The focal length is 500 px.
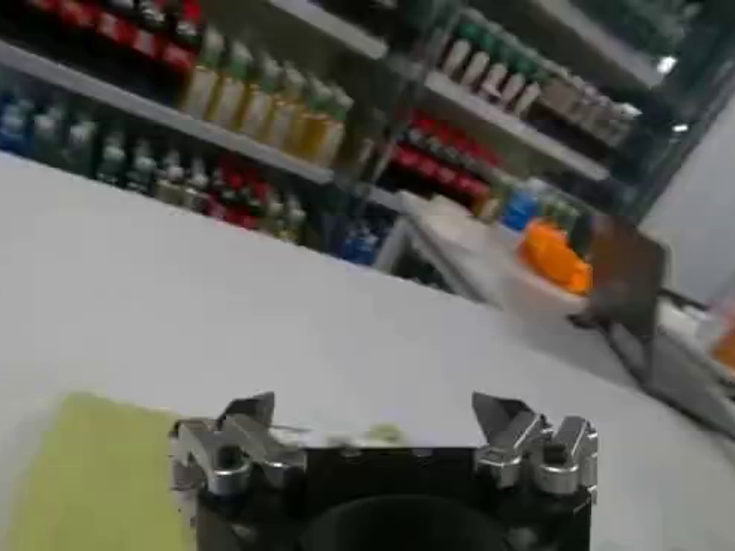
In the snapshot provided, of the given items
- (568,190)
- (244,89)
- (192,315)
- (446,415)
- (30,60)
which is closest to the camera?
(192,315)

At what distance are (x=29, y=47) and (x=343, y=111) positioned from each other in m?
0.727

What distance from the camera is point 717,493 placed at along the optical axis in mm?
649

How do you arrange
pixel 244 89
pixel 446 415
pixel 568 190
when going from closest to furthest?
pixel 446 415 < pixel 244 89 < pixel 568 190

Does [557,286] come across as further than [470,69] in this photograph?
No

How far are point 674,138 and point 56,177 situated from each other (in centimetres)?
182.1

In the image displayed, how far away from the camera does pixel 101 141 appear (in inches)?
48.10

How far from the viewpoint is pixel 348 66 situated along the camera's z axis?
1.490m

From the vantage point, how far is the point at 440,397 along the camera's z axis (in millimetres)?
514

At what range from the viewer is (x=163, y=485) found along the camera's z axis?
0.900ft

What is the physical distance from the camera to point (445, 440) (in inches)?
17.77

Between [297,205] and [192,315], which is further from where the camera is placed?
[297,205]

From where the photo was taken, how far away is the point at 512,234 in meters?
1.086

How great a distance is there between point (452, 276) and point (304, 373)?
69.5 centimetres

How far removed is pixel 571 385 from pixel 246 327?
1.641 feet

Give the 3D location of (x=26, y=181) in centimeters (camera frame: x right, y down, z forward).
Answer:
(-34.0, -9.3, 47.5)

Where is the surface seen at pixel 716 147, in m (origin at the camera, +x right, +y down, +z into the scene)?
(1.987, -0.729, 2.890)

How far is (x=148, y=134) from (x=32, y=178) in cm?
98.2

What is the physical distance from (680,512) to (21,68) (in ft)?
4.531

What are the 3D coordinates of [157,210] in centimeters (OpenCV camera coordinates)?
(-24.0, -7.4, 55.6)

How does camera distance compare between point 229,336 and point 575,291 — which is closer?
point 229,336

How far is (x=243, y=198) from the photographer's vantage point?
1.333 meters

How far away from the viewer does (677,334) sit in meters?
1.513
